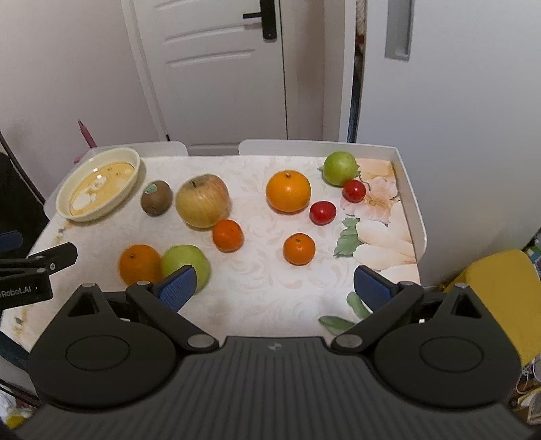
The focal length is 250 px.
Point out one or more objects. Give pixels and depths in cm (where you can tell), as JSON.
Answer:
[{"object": "kiwi", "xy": [156, 198], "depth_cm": 35.0}, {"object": "large yellowish apple", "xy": [203, 200], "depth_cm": 30.4}, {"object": "cream plate", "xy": [64, 203], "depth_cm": 37.9}, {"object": "yellow chair", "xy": [500, 288]}, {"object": "table", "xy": [257, 305], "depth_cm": 26.3}]

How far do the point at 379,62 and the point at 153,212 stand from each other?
44.4 cm

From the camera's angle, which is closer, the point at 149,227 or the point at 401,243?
the point at 401,243

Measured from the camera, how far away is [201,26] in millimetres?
967

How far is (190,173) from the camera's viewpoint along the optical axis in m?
0.433

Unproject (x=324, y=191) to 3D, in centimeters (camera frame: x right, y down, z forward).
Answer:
(7.8, -2.6, 38.0)

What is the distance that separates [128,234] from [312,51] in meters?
1.108

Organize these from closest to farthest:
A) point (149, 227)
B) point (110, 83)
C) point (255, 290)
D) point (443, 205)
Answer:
point (255, 290)
point (149, 227)
point (443, 205)
point (110, 83)

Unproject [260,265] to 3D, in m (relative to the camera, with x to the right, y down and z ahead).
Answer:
(-0.015, 0.068, 0.299)

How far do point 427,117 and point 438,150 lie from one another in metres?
0.088

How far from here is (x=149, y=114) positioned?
1.355 metres

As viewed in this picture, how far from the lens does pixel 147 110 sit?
132.2 cm

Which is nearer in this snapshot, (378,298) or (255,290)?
(378,298)

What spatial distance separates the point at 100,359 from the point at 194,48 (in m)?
1.377

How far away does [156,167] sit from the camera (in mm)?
456

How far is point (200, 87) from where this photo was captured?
122.5 centimetres

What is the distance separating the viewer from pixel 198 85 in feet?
3.988

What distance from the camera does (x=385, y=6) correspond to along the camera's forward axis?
274 mm
